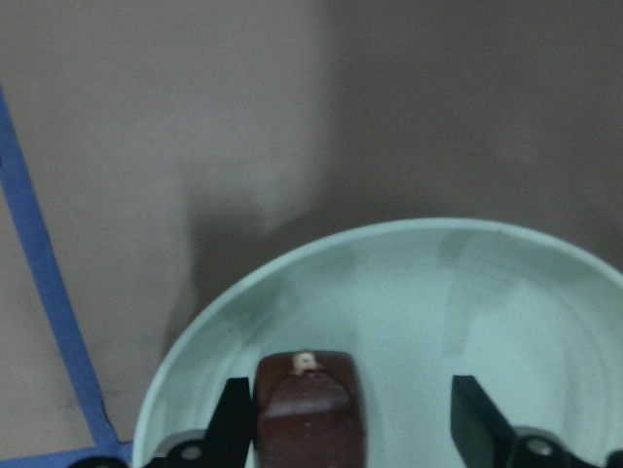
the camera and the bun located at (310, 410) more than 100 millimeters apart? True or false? true
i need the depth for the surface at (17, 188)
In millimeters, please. 150 millimeters
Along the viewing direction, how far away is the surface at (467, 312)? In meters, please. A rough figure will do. 0.16 meters
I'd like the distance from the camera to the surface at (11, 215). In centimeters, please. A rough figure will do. 15 centimeters
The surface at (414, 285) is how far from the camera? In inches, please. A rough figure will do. 6 inches
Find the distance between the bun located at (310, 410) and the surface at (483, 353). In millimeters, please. 77 millimeters
